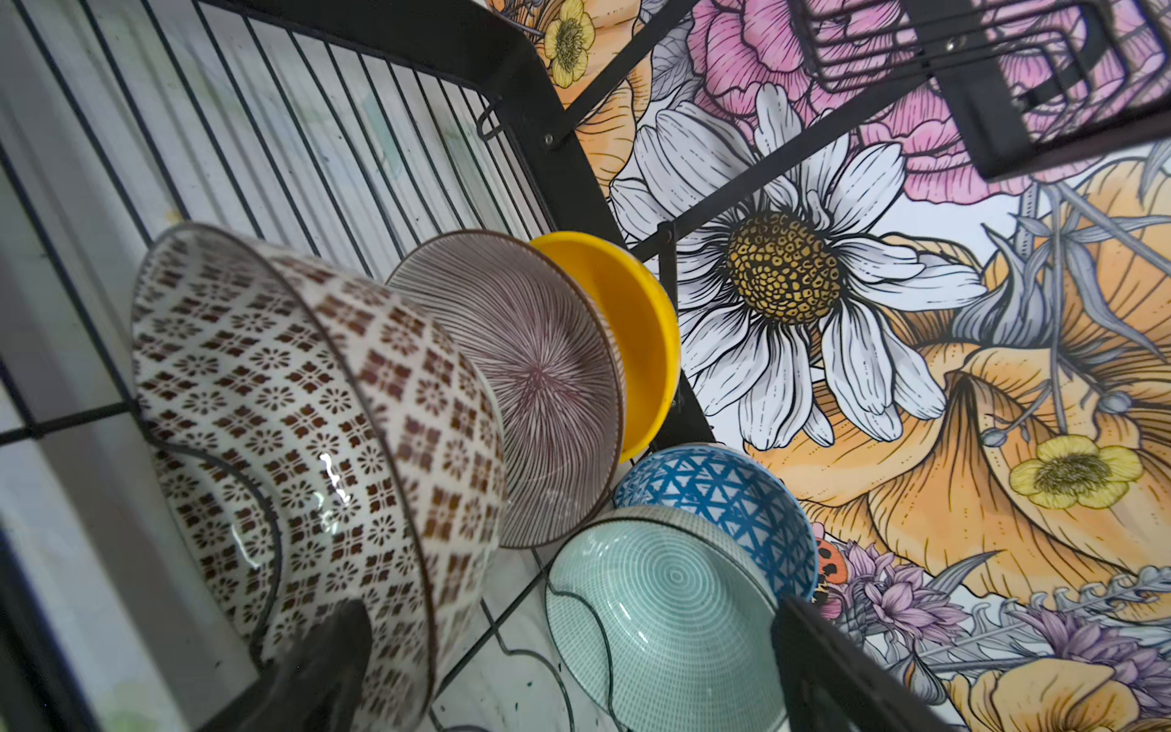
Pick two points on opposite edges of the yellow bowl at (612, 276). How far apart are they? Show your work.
Real span ≈ 8.6 cm
Opposite edges: (585, 233), (662, 422)
Span in the image = √((662 − 585)² + (422 − 233)²) = 204 px
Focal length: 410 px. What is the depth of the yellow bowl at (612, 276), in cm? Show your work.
Distance from the camera = focal length × real span ÷ span in the image = 410 × 8.6 ÷ 204 = 17.3 cm
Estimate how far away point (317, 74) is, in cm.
22.5
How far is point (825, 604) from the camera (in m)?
0.44
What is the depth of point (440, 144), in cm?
27.7
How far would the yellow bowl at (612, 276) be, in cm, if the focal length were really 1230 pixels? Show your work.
Distance from the camera = focal length × real span ÷ span in the image = 1230 × 8.6 ÷ 204 = 51.9 cm
